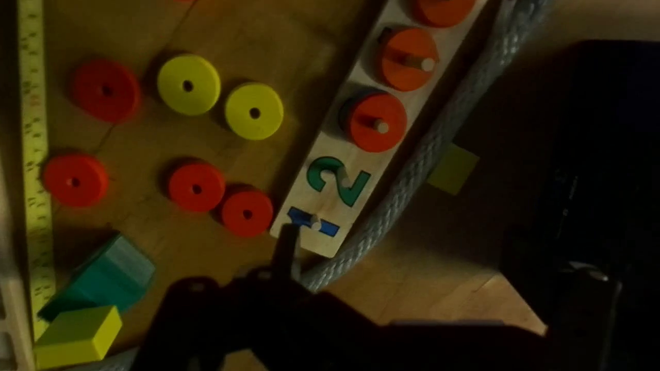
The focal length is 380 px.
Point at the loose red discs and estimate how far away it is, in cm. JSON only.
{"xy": [196, 177], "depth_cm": 25.4}
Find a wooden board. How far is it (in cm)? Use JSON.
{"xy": [337, 147], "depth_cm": 25.4}
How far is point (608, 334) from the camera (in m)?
0.084
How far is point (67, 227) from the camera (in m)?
0.267
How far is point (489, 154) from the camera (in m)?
0.278
